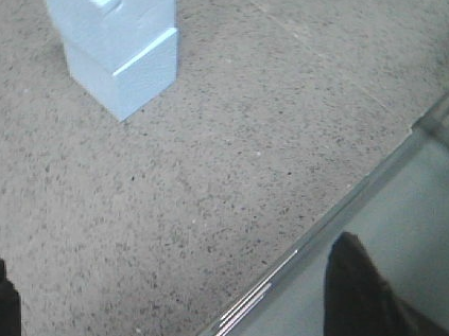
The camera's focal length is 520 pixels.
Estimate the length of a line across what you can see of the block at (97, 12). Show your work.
Actual span ≈ 8.1 cm
Edge pixels: (49, 12), (174, 12)
Apparent span = 174 - 49 = 125 px
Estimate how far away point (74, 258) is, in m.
0.346
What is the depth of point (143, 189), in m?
0.371
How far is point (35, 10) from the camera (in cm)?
44.0
